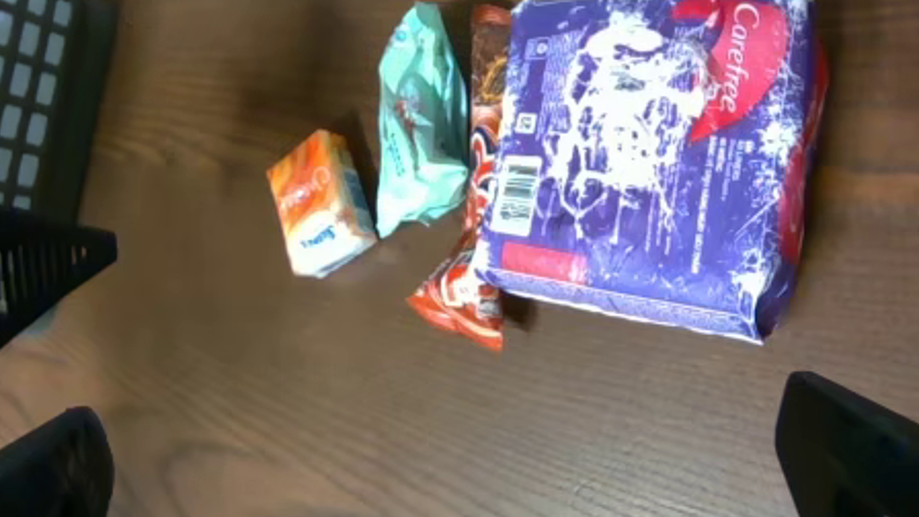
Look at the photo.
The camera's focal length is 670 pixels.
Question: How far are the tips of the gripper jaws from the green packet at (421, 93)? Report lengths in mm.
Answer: About 267 millimeters

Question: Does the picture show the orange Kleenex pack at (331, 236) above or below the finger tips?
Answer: Above

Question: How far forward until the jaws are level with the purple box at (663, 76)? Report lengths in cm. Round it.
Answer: About 17 centimeters

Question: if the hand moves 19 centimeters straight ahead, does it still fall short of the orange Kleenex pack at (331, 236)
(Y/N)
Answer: Y

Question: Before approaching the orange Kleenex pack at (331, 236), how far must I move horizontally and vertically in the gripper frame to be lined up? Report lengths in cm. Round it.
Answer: Left 5 centimeters, down 10 centimeters

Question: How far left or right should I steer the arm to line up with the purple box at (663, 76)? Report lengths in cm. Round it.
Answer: Right 9 centimeters

